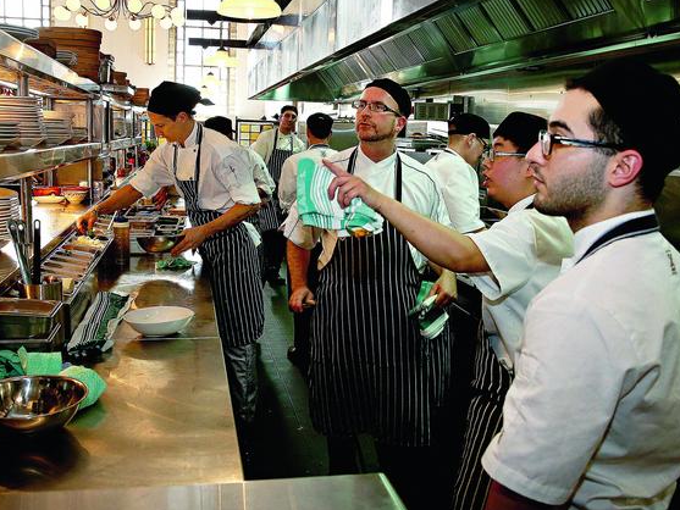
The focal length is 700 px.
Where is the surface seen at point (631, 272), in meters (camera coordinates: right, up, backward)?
(0.49, -0.03, -1.18)

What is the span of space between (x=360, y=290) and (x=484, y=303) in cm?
77

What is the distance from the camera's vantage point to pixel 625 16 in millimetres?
3381

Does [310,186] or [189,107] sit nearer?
[310,186]

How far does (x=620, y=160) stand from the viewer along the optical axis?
1.23m

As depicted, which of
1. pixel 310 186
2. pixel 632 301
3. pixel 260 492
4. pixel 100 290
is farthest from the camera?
pixel 100 290

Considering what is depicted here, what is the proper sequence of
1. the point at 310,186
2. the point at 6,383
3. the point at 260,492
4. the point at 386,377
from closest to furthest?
the point at 260,492, the point at 6,383, the point at 310,186, the point at 386,377

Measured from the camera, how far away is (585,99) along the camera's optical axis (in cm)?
127

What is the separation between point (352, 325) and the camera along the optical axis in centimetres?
281

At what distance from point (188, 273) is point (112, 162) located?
4542 mm

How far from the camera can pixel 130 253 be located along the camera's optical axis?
431 cm

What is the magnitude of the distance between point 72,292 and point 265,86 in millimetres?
9698

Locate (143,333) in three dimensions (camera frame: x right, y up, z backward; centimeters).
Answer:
(-74, -30, -266)

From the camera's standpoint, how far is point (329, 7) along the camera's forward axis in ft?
20.7

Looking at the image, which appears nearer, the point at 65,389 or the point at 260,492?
the point at 260,492

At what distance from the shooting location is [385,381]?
9.23 feet

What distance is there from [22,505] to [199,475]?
1.40 feet

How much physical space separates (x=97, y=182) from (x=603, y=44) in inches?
148

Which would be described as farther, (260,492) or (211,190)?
(211,190)

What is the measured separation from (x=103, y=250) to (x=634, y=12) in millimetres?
2915

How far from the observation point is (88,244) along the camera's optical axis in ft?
12.4

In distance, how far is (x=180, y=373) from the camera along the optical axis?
7.55 feet

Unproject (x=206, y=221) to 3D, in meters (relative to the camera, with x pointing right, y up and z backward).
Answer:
(-0.74, 0.19, -3.93)
